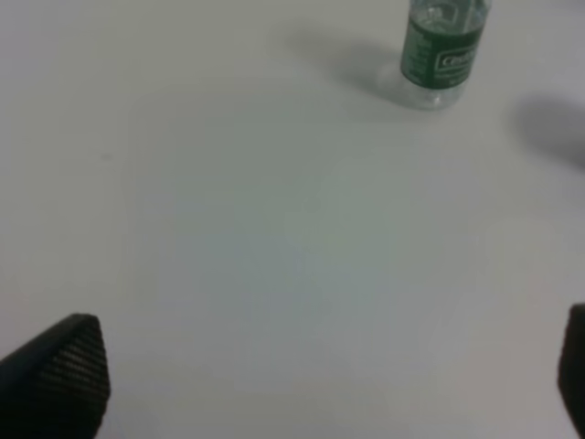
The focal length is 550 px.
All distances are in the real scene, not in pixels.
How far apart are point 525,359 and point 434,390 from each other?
0.200 ft

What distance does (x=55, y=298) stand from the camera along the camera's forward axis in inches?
14.15

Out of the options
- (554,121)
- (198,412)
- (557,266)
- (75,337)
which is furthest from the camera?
(554,121)

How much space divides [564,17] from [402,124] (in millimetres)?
245

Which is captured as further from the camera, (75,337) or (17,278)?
(17,278)

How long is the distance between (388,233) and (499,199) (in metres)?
0.092

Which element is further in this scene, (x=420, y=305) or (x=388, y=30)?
(x=388, y=30)

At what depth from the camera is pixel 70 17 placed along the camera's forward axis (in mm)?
558

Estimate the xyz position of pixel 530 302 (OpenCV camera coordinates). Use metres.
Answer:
(0.151, 0.051, 0.363)

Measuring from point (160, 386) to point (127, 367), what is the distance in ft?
0.079

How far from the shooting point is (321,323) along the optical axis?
0.351m

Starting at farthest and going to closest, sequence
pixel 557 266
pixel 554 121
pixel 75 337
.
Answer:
1. pixel 554 121
2. pixel 557 266
3. pixel 75 337

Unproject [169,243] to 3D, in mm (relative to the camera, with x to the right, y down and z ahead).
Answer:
(-90, 14, 388)

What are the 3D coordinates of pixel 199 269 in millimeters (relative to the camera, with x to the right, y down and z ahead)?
(-66, 31, 375)

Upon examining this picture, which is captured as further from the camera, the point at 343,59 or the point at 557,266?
the point at 343,59

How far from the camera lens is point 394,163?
1.439ft

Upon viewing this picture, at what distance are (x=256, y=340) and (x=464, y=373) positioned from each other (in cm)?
12.6

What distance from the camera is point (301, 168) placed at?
43.4cm

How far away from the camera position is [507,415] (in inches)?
12.46

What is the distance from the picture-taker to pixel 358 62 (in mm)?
517

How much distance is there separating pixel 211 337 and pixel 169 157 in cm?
16.4

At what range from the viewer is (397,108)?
47.9 centimetres

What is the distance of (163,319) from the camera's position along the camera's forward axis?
13.82 inches
